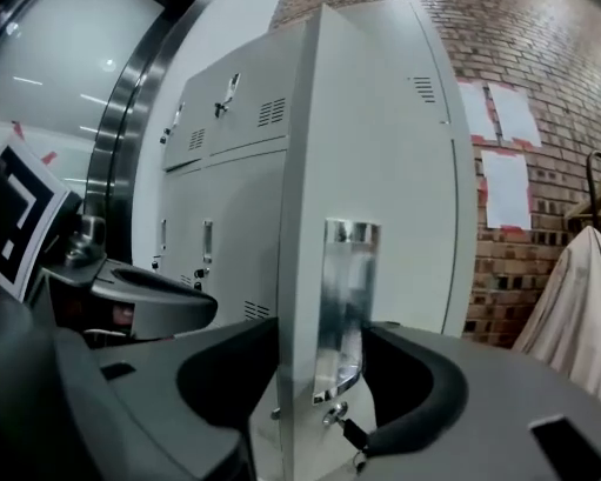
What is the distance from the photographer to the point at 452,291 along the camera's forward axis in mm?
184

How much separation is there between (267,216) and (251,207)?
0.05 m

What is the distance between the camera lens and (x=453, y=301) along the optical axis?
184 mm

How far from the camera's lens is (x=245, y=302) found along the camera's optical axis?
37.3 centimetres

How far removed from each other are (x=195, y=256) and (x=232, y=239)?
6.32 inches

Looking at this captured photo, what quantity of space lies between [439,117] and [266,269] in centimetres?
38.7

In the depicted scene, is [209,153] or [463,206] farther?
[209,153]

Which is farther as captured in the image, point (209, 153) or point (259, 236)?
point (209, 153)

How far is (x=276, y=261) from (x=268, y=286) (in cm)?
5.4

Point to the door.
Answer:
(372, 161)

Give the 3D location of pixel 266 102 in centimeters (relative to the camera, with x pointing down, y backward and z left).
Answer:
(-31.5, -34.7, 8.5)

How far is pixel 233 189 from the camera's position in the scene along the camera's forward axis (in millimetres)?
382

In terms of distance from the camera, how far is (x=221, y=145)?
412 mm

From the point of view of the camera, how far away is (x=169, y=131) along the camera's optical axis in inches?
20.44

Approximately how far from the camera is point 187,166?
484 millimetres

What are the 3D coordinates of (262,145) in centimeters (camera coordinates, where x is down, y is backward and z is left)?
(-19.8, -34.4, 8.2)

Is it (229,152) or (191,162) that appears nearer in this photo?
(229,152)

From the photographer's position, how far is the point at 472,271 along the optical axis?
0.586ft
